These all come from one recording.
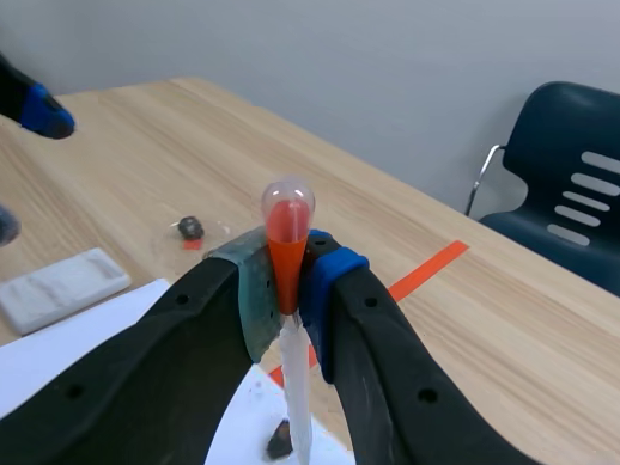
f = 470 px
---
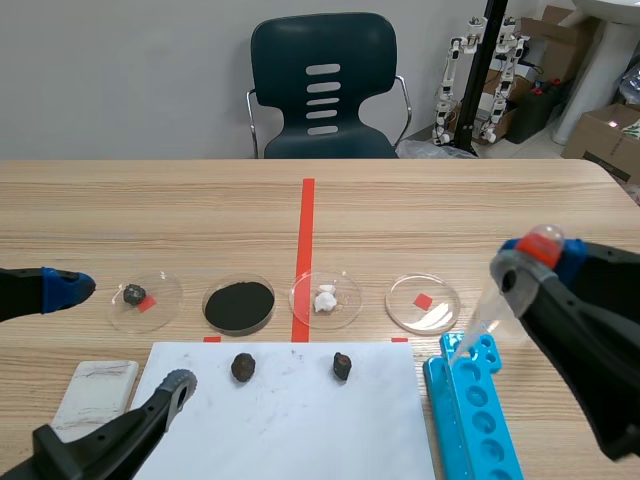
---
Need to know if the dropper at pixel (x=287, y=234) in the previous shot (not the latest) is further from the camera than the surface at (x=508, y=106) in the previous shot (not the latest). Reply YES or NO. NO
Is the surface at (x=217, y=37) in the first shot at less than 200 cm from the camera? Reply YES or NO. YES
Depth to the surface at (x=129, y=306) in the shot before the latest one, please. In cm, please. 45.3
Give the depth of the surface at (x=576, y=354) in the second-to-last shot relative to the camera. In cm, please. 46.7
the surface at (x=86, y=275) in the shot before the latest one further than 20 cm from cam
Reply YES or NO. YES
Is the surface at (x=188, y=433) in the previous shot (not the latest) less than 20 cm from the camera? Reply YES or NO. YES
